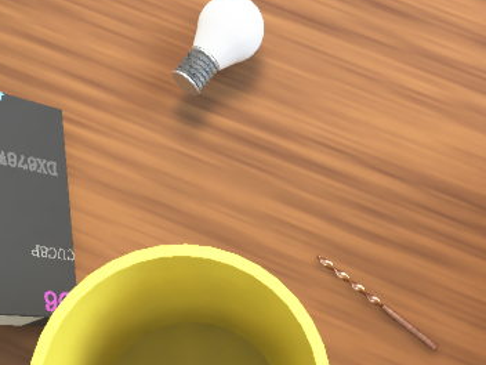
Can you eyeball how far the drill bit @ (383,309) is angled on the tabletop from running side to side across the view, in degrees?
about 39°
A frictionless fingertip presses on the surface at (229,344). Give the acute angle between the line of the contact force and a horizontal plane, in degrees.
about 90°
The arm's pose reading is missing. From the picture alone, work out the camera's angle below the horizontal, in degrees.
about 70°
